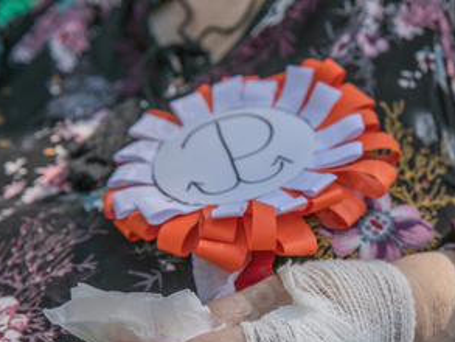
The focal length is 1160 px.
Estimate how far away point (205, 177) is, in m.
0.446
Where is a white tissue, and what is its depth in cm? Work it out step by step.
Pixel: (131, 316)
Opposite edges: (44, 313), (211, 321)
Size in pixels = √((211 - 44)² + (321 - 313)²) = 167 px
Physical size ≈ 5.6 cm
Depth = focal length × physical size / size in pixels = 1160 × 5.6 / 167 = 38.9 cm
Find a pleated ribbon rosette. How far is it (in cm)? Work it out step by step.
Pixel: (253, 165)
Opposite edges: (104, 205), (387, 134)
Size in pixels = √((387 - 104)² + (205 - 134)²) = 292 px
Physical size ≈ 11.3 cm
Depth = focal length × physical size / size in pixels = 1160 × 11.3 / 292 = 44.9 cm
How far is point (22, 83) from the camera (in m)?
0.578
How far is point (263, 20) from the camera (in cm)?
54.0
